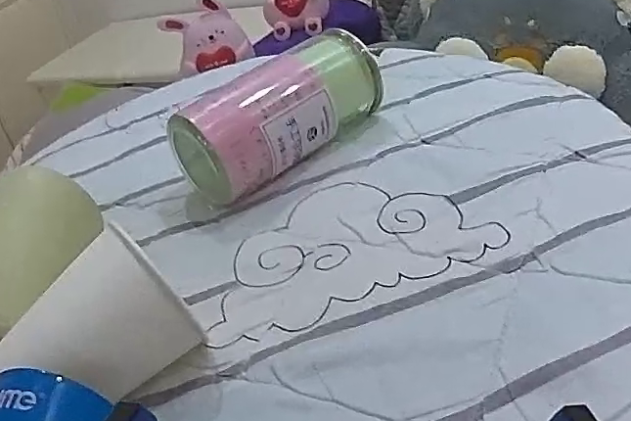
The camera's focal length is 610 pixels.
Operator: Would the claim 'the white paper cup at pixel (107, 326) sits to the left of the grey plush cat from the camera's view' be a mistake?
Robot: no
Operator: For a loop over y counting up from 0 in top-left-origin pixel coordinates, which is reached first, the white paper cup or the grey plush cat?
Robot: the grey plush cat
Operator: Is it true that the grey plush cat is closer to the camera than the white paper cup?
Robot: no
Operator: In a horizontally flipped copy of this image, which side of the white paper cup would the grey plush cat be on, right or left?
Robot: left
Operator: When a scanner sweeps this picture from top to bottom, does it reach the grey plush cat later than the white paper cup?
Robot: no
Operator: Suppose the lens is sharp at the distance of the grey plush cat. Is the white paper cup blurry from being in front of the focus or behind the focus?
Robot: in front of the focus
